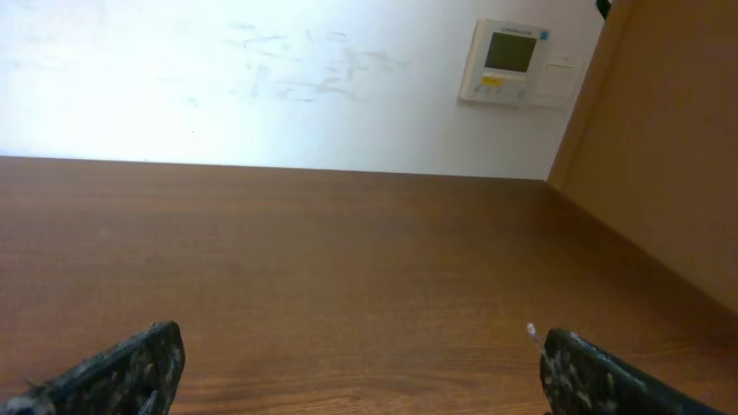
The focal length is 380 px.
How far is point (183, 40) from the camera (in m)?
0.500
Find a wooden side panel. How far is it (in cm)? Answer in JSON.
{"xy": [669, 151], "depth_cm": 54.4}
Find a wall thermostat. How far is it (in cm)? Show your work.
Pixel: (507, 60)
Endpoints: (497, 101), (514, 24)
Apparent size = sqrt((514 - 497)^2 + (101 - 24)^2) = 79 px
Real size: about 12.3 cm
Distance from the camera = focal length * real size / apparent size = 380 * 12.3 / 79 = 59.2 cm
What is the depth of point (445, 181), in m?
0.680
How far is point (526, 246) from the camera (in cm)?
51.6
